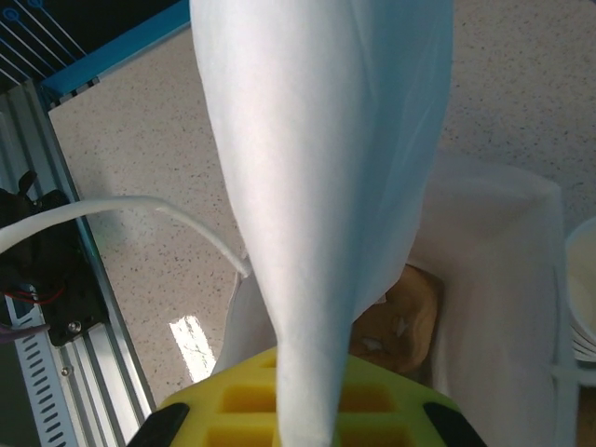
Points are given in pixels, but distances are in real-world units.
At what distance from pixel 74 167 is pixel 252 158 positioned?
54.5cm

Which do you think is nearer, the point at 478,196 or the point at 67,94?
the point at 478,196

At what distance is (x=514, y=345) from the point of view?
16.3cm

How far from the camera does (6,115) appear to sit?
0.553 meters

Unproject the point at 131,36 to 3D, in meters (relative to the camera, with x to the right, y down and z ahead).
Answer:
(-0.268, -0.305, 0.577)

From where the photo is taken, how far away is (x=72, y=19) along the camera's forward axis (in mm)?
530

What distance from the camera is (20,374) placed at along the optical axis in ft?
1.408

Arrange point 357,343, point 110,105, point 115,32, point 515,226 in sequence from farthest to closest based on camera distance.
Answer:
point 115,32
point 110,105
point 357,343
point 515,226

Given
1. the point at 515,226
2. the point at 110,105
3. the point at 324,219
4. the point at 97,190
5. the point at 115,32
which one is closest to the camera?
the point at 324,219

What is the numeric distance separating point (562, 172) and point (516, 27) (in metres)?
0.207

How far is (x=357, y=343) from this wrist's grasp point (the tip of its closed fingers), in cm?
29.8

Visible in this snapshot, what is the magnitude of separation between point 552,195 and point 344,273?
0.121 metres

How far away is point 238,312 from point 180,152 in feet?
1.244

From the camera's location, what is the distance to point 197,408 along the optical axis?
6.1 centimetres

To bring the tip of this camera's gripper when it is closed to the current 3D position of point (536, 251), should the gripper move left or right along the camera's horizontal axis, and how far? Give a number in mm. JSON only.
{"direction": "right", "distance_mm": 94}

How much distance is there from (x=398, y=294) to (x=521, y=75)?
0.318 m

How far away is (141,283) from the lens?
439mm

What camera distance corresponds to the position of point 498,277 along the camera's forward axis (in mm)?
188

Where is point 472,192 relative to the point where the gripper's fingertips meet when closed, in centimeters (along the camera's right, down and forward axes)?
(7.6, -5.0, 6.9)

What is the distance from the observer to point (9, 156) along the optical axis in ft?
1.728

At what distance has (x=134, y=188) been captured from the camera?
480mm

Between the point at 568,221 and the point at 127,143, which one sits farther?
the point at 127,143

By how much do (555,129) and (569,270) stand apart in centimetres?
27.7

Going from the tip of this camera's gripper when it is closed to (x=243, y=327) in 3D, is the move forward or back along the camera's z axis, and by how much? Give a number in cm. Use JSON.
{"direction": "forward", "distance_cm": 6.8}

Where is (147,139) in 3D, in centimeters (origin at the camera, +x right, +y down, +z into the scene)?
(-20.9, -12.1, 50.0)

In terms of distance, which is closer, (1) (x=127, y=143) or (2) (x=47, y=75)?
(1) (x=127, y=143)

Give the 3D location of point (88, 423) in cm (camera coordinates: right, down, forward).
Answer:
(-23.2, 21.6, 39.8)
